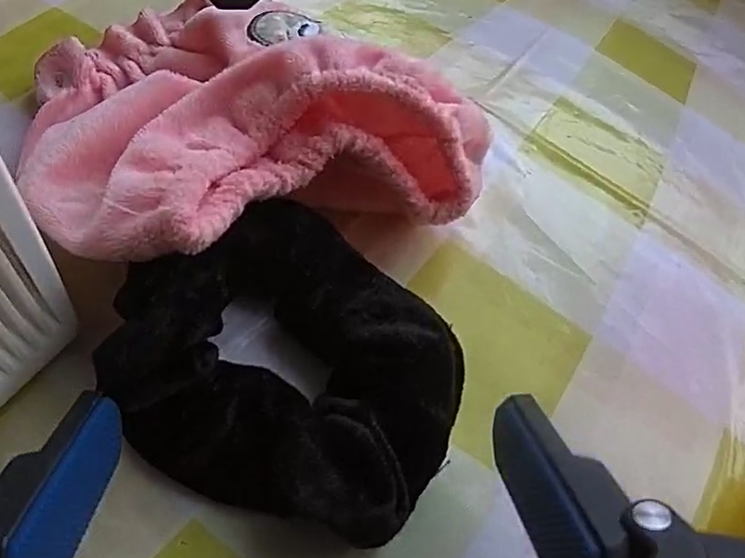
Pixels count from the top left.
distance camera to the black velvet scrunchie - 4 inches.
the black velvet scrunchie physical width - 3 inches.
